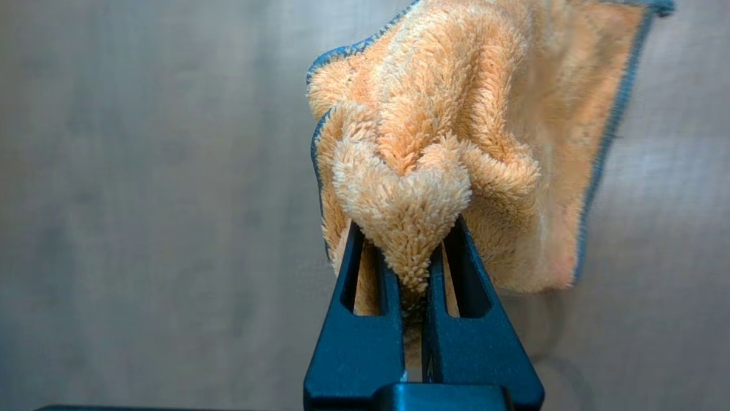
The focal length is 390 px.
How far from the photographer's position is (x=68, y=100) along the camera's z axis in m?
0.301

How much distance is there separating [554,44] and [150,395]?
0.370 m

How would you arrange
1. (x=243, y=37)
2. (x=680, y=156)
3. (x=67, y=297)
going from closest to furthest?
1. (x=680, y=156)
2. (x=243, y=37)
3. (x=67, y=297)

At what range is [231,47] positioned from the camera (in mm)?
249

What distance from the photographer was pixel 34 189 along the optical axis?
1.074 feet

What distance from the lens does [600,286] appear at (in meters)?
0.196

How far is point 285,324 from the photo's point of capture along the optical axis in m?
0.266

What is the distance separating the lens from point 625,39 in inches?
6.92

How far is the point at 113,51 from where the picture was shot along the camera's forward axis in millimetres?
280

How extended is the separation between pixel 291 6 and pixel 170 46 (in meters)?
0.093

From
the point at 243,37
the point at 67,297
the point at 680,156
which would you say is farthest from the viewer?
the point at 67,297

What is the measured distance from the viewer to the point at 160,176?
283mm

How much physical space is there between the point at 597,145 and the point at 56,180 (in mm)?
383

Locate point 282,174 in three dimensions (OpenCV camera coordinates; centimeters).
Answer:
(-5.2, -1.9, 25.0)

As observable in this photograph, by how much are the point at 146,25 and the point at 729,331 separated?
0.379m

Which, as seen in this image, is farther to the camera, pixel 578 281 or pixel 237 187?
pixel 237 187

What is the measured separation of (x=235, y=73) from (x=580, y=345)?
0.256 metres

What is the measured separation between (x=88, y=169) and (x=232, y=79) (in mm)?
149

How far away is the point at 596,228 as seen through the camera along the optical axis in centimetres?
19.3

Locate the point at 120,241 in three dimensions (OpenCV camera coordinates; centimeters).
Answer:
(-18.9, 2.8, 30.5)

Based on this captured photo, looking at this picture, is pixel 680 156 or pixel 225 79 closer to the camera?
pixel 680 156

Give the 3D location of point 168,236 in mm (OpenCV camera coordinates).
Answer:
(-144, 23, 289)
